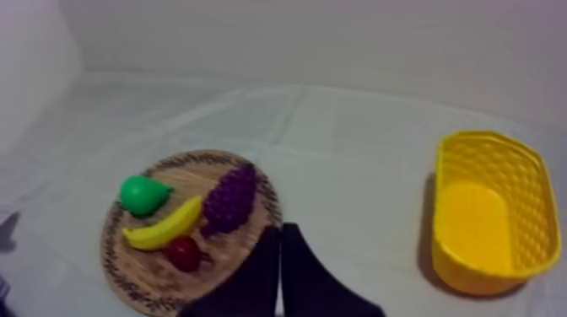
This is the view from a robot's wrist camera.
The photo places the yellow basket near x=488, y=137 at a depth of 42.3 cm.
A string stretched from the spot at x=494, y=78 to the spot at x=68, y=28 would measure 115.7 cm.
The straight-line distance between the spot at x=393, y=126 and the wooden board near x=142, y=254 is 49.0 cm.
